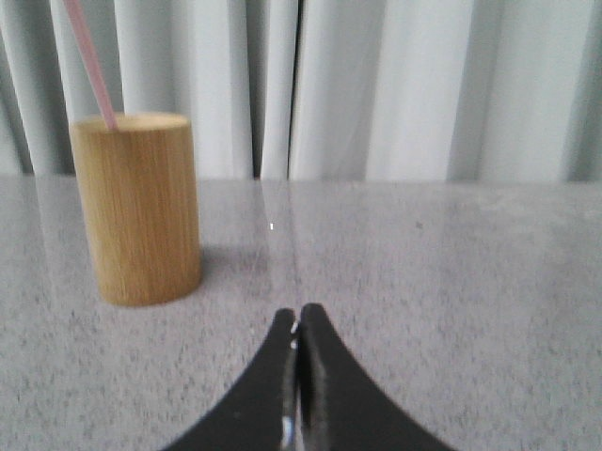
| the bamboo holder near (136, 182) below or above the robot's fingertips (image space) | above |
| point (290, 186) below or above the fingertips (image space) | above |
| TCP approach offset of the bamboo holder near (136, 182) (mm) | 201 |
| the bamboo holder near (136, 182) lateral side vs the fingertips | left |
